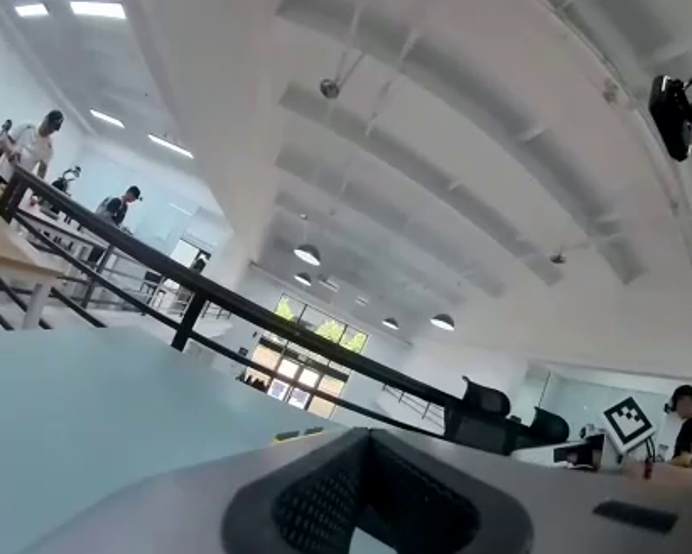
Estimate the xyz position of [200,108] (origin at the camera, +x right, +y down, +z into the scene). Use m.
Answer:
(-1.458, -1.695, 2.198)

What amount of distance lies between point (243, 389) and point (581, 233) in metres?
4.07

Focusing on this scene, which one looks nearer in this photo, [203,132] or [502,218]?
[203,132]

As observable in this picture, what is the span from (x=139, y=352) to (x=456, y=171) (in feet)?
12.09

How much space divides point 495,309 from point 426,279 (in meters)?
1.80

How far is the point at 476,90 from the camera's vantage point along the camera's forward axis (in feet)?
6.68

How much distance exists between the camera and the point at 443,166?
3244mm

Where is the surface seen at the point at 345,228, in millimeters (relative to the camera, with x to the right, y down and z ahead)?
(-23, -1031, 5458)

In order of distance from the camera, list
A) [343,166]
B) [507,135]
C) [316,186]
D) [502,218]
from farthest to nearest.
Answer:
[316,186] > [343,166] > [502,218] > [507,135]

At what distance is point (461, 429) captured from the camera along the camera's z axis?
95.3 cm

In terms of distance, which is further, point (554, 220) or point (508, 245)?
point (508, 245)

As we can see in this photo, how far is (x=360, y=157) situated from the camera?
3799 mm

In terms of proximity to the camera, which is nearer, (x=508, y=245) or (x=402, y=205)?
(x=508, y=245)

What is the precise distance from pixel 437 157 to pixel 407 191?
0.83m

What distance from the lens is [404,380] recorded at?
1.12 m

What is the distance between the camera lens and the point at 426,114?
105.24 inches

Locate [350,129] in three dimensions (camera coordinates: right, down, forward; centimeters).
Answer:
(3.3, -203.4, 332.6)

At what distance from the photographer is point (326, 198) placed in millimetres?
4915

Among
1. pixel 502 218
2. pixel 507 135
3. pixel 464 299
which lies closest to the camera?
pixel 507 135

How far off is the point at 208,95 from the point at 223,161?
3.618 ft

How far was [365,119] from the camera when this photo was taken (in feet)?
10.33

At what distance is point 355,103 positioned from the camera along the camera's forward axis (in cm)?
297.7

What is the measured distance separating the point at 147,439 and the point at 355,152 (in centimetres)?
409.4
